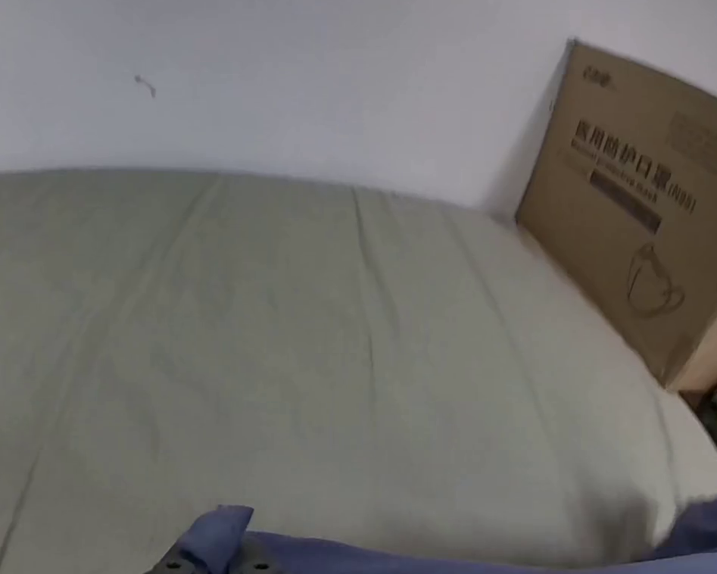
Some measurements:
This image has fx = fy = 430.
- What's the depth to the point at x=276, y=499? Tell me briefly.
- 0.295 meters or so.
- Report the depth value at the point at x=86, y=119. Tell me briefly.
- It's roughly 0.694 meters from the lens.
- Please tell me whether the point at x=214, y=358 or the point at x=520, y=157 is farther from the camera. Tell me briefly.
- That's the point at x=520, y=157.
